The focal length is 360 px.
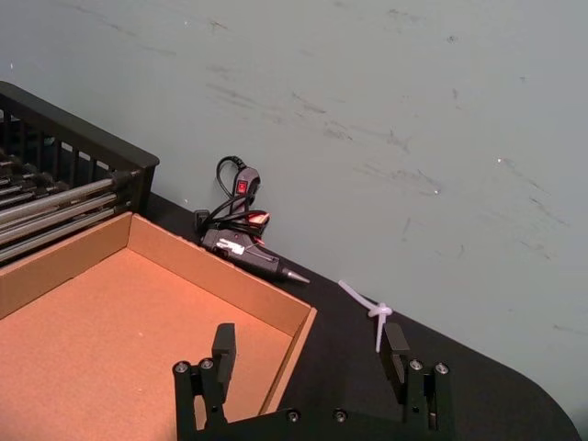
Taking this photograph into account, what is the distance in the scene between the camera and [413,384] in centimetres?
14.8

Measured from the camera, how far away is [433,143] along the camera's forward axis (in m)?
0.354

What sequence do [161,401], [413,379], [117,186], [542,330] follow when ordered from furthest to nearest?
[542,330] → [117,186] → [161,401] → [413,379]

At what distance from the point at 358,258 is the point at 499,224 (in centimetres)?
15.0

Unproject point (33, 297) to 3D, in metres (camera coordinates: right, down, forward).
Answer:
(-0.198, 0.054, 0.270)

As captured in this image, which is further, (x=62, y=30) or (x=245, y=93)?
(x=62, y=30)

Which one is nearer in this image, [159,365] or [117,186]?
[159,365]

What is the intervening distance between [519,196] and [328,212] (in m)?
0.191

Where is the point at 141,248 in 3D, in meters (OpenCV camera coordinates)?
(-0.154, 0.022, 0.357)

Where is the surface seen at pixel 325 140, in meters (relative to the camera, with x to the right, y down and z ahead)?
(0.031, -0.091, 0.382)

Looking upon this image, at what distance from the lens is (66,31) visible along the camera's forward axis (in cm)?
43.5

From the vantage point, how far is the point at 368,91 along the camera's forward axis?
35.4 cm

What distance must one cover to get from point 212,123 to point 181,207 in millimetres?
120

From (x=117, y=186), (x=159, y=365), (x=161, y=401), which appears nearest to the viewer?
(x=161, y=401)

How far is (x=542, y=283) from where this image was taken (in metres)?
0.371

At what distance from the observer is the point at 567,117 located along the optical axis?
314mm

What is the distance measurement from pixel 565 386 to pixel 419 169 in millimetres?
301

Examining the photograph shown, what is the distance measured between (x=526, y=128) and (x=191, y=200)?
37.5cm

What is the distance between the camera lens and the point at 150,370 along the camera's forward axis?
258 mm

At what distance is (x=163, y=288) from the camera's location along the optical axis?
332mm

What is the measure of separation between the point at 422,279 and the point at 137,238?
307 mm

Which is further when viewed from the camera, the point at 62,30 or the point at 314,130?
the point at 62,30

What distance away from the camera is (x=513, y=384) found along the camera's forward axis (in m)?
0.394
